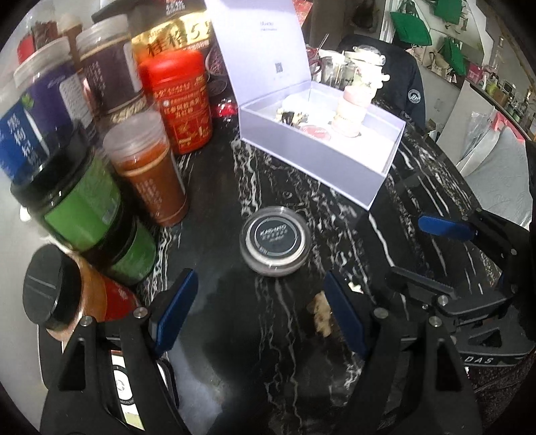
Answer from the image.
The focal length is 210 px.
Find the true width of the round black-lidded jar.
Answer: To grasp the round black-lidded jar, the gripper must open about 2.6 inches.
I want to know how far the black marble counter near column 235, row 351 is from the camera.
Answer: Relative to the camera, the black marble counter sits at a depth of 6.0 inches.
